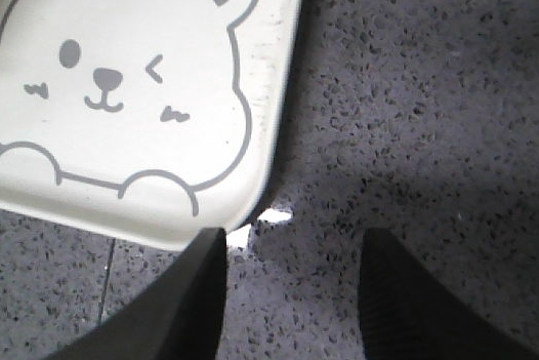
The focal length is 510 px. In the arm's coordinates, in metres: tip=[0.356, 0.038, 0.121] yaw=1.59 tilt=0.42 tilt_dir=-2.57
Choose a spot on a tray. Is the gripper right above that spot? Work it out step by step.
Tray: pixel (130, 32)
Spot straight below the gripper: (332, 223)
Gap right in the picture ≈ -0.078 m
Gap up in the picture ≈ 0.069 m
Picture right, in the arm's axes = (cos(yaw), sin(yaw)) = (cos(1.59), sin(1.59)) = (-0.019, 1.000)
Picture up, in the arm's axes = (-sin(yaw), cos(yaw)) = (-1.000, -0.019)
Move = gap right · picture right + gap up · picture up = -0.078 · (-0.019, 1.000) + 0.069 · (-1.000, -0.019) = (-0.068, -0.079) m
New position = tip + move = (0.356, 0.038) + (-0.068, -0.079) = (0.288, -0.041) m
Distance to move = √((-0.068)² + (-0.079)²) = 0.104 m
Lined up (within 0.02 m)? 0.104 ≥ 0.02, so no
